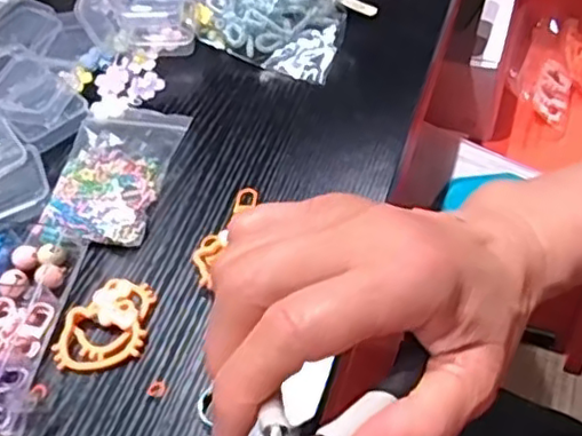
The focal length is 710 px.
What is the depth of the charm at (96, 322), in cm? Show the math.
Edges: (51, 347), (144, 347)
Real size ≈ 4.8 cm
Size in the image = 144 - 51 = 93 px
Distance from the camera = focal length · real size / size in the image = 710 · 4.8 / 93 = 36.6 cm
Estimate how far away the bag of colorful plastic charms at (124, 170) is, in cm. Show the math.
Edges: (143, 109), (88, 243)
Real size ≈ 8.8 cm
Size in the image = √((143 - 88)² + (243 - 109)²) = 145 px
Distance from the camera = focal length · real size / size in the image = 710 · 8.8 / 145 = 43.1 cm
